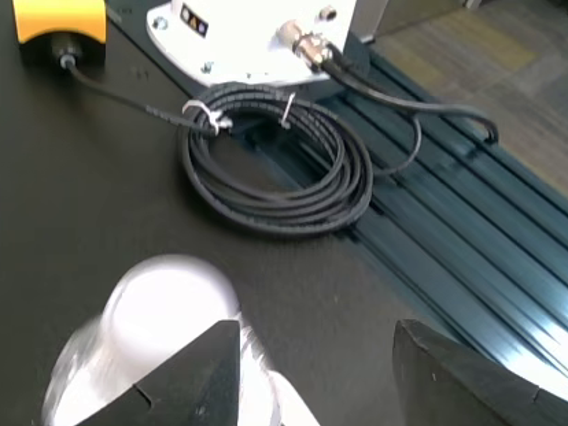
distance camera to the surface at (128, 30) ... 21.4 inches
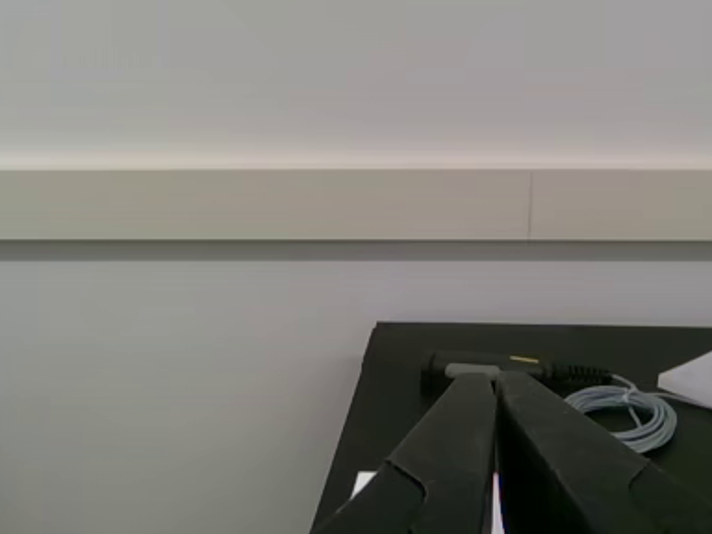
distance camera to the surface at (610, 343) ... 43.5 inches
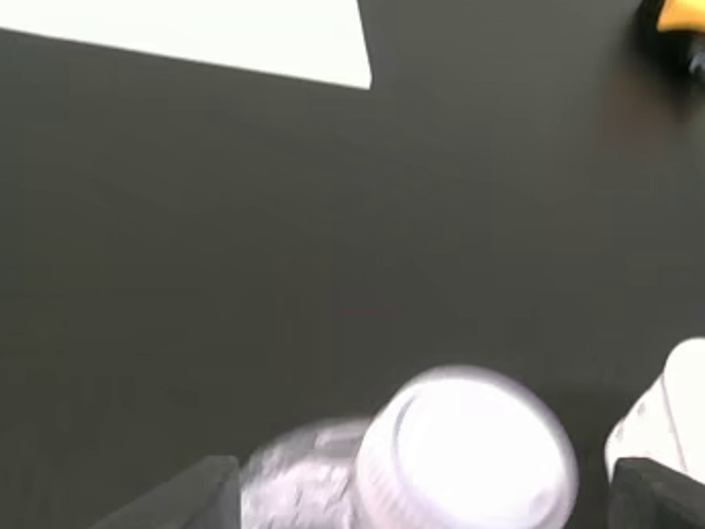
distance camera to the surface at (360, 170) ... 17.8 inches
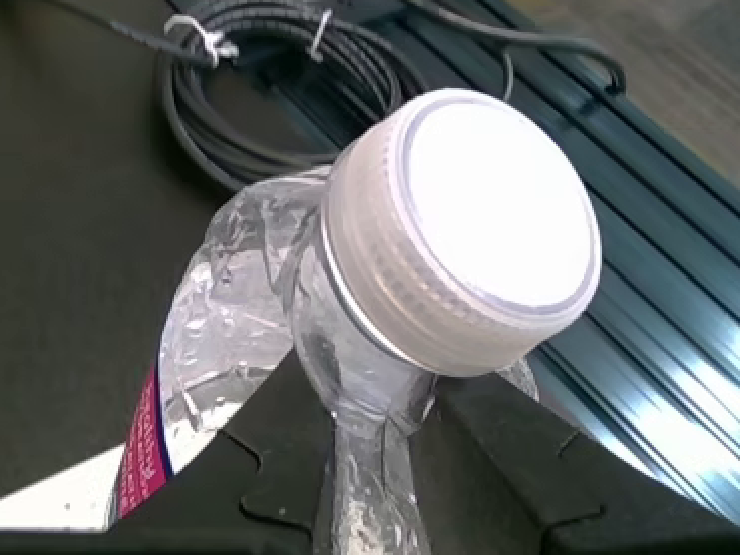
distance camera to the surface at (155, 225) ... 14.7 inches
